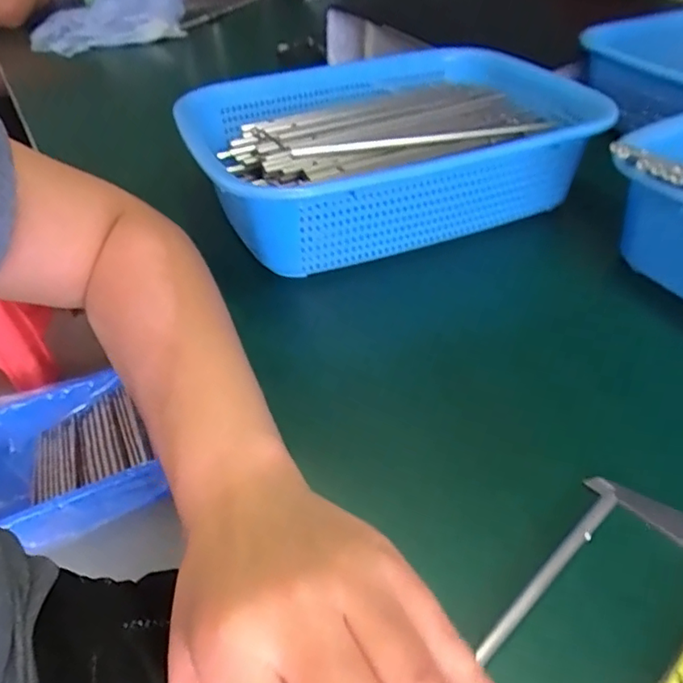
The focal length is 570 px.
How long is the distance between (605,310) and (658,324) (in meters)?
0.04

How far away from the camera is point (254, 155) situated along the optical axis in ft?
1.42

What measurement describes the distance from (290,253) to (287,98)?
153 millimetres

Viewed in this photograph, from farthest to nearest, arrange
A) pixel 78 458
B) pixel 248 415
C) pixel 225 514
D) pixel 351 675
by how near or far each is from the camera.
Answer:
1. pixel 78 458
2. pixel 248 415
3. pixel 225 514
4. pixel 351 675

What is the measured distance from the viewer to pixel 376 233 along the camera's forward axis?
0.36 metres

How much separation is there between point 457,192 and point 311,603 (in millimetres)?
272

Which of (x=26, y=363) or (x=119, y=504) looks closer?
(x=119, y=504)

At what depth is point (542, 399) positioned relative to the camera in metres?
0.42

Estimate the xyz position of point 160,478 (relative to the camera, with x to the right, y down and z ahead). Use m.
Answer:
(-0.315, 0.238, 0.999)

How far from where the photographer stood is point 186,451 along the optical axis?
0.23m

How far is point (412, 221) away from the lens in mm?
368

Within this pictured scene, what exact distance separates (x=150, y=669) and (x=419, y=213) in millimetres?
299

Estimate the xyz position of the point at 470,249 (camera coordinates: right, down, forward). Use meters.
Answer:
(0.094, -0.067, 0.419)

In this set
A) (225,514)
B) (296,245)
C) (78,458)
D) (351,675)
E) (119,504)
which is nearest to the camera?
(351,675)

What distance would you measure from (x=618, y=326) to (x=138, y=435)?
2.990 feet

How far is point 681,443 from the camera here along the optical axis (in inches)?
14.50

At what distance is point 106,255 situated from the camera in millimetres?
289

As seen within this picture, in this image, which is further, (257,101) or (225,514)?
(257,101)

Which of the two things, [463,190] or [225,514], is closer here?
[225,514]

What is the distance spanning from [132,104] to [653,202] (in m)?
0.74

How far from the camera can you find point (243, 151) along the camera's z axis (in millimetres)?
434

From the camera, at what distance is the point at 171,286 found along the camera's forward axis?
0.925ft

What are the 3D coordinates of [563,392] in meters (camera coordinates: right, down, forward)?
(0.157, 0.036, 0.404)
